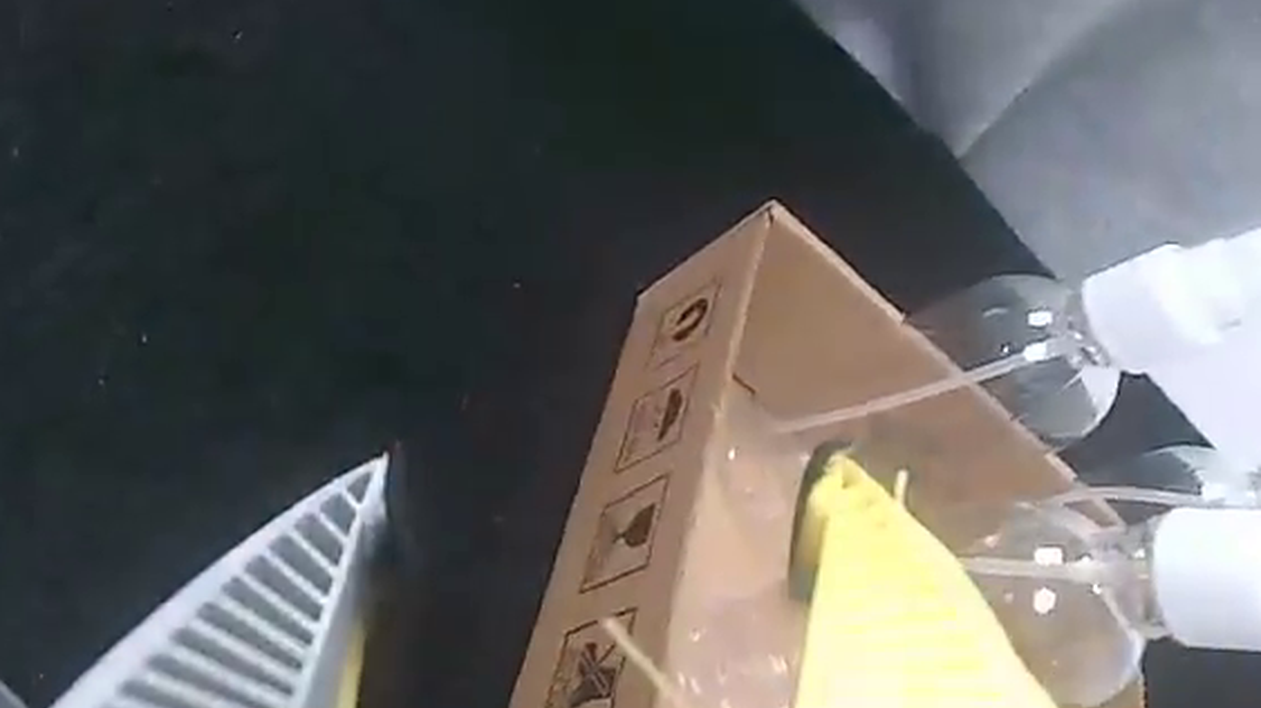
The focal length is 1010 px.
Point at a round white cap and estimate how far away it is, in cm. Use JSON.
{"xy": [1203, 547], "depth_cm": 16.1}
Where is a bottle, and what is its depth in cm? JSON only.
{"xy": [1078, 592], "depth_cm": 17.8}
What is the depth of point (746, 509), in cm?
27.8
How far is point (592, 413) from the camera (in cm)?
26.0
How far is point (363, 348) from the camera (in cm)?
22.9
